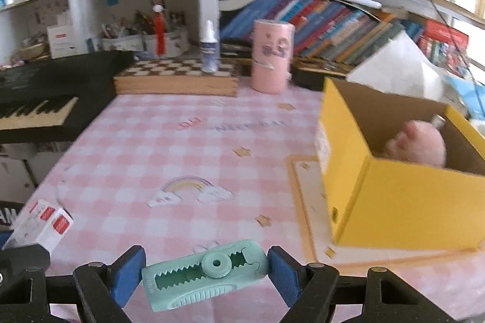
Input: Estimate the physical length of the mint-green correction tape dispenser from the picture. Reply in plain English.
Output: 5.5 cm.
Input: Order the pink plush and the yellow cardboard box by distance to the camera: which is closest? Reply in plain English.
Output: It's the yellow cardboard box.
